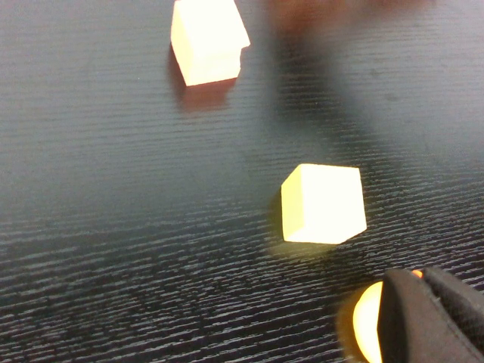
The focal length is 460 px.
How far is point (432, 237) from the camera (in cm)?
30.2
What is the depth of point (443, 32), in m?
0.382
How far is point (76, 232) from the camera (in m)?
0.254
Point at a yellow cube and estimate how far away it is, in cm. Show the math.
Position in the image: (321, 196)
Opposite edges: (282, 204), (363, 204)
Span in pixels = 363 - 282 = 81 px
Actual span ≈ 4.9 cm
Depth = focal length · actual span / span in pixels = 460 · 4.9 / 81 = 27.8 cm
